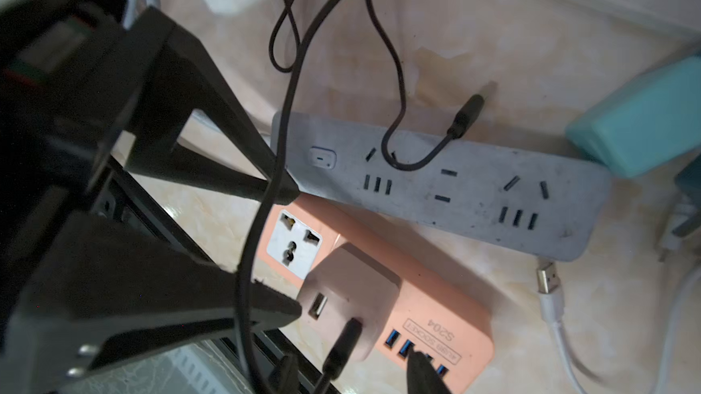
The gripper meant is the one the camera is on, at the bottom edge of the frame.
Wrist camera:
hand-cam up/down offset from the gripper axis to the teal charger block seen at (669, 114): Up 3.0 in
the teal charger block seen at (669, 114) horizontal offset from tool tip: Right 4.4 in
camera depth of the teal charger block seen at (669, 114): 3.8 in
